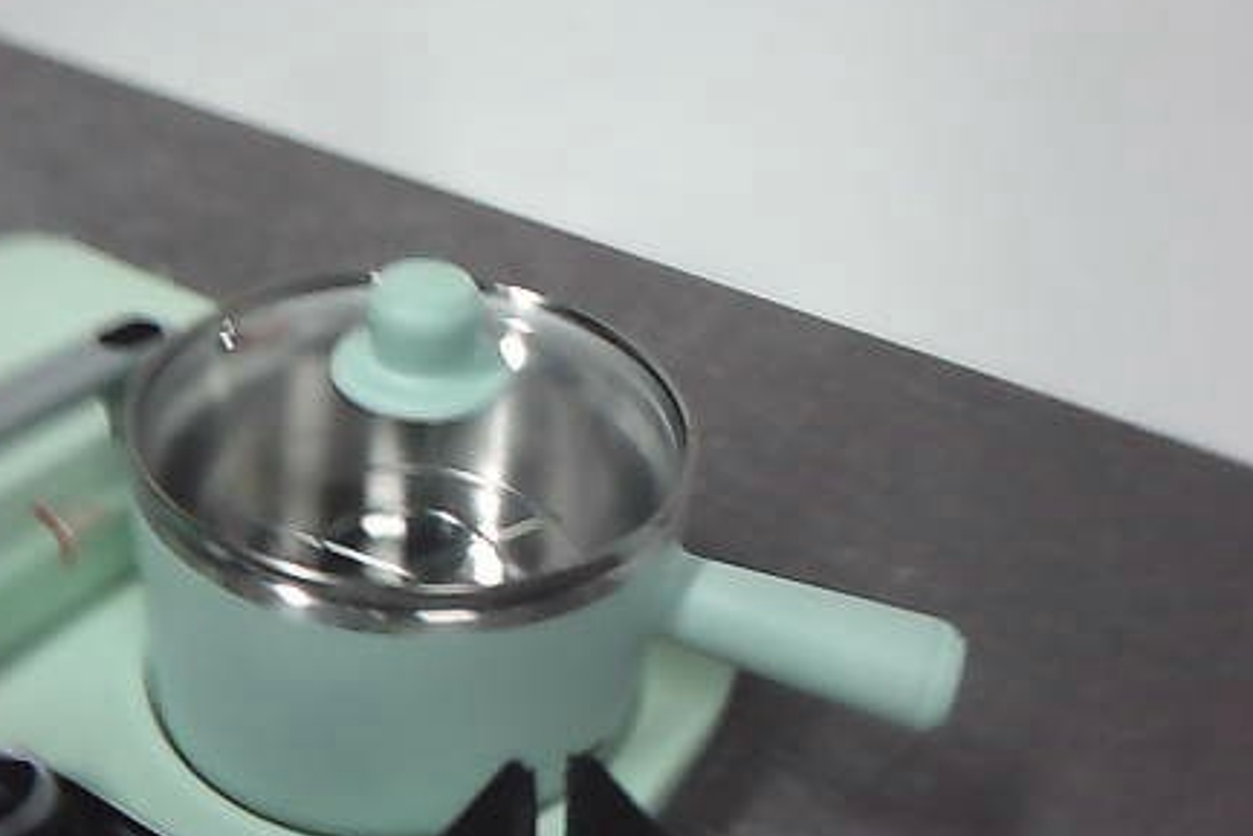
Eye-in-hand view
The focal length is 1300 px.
Which is further into the scene, the lid near (409, 444) or the mint-green knob near (421, 363)? Tell me briefly. -> The lid is deeper.
How long does the lid near (409, 444) measure from end to end in cm? Roughly is fine. Tell me briefly. -> About 15 cm.
I'd like to know the width of the mint-green knob near (421, 363). Use cm. Roughly is fine. Tell me briefly. -> Just about 4 cm.
Let me check the distance from the lid near (409, 444) to the mint-green knob near (421, 363). Use cm. Roughly is fine. Tell me briefly. -> 7 cm or so.
